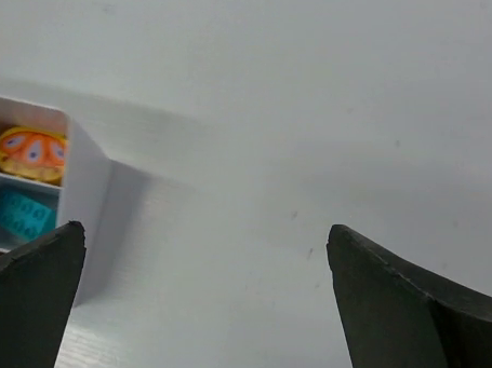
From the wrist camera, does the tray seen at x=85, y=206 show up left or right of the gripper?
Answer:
left
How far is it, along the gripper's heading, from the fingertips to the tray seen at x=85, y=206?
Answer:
about 4.6 in
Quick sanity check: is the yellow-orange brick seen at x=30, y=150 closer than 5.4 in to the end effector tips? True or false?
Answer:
false
